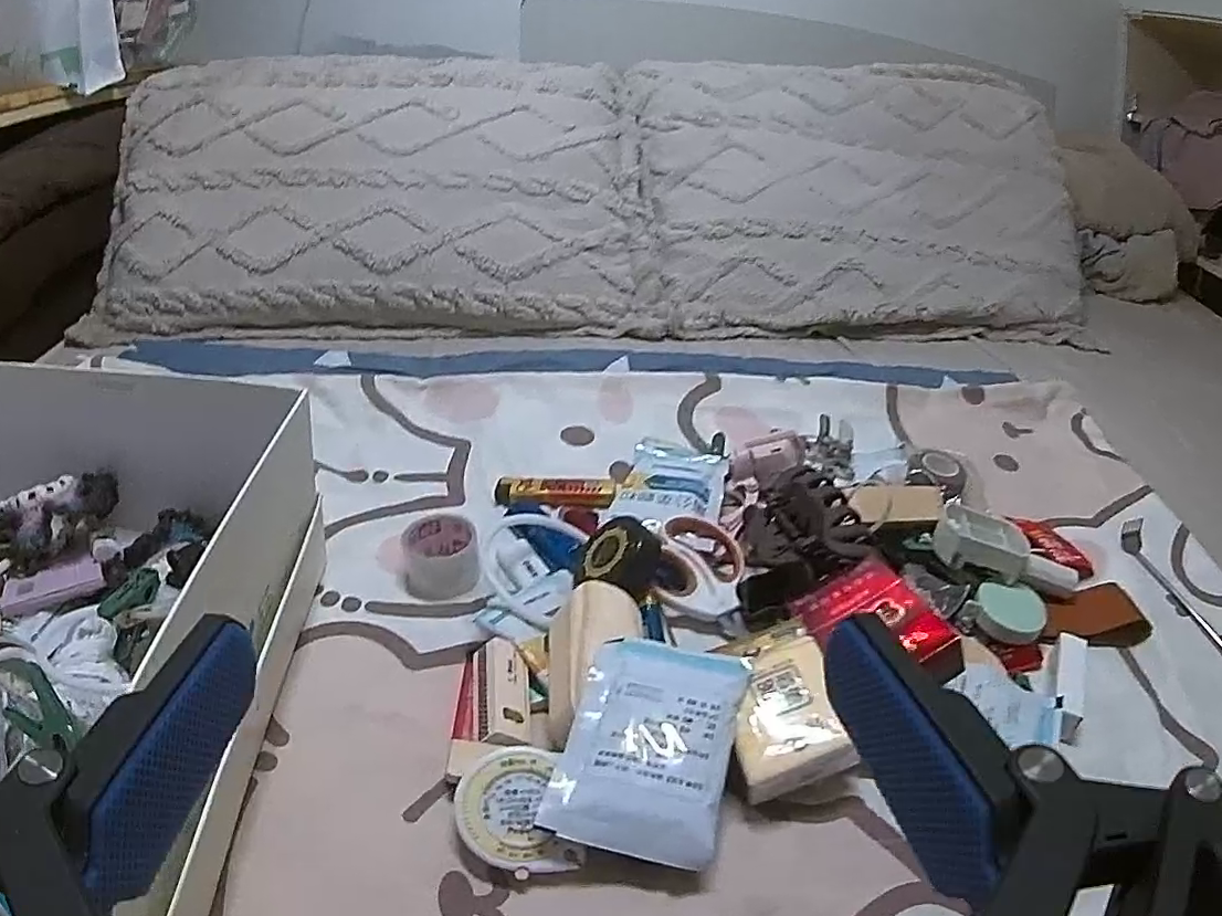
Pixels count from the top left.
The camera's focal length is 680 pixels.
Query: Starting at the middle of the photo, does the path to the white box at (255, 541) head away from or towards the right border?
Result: away from
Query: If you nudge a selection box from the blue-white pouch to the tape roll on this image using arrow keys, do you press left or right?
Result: left
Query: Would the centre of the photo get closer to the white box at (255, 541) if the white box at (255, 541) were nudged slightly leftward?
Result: no
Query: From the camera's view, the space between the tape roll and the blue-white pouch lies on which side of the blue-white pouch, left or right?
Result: left
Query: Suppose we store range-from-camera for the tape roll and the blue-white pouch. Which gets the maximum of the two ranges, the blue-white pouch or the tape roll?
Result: the tape roll
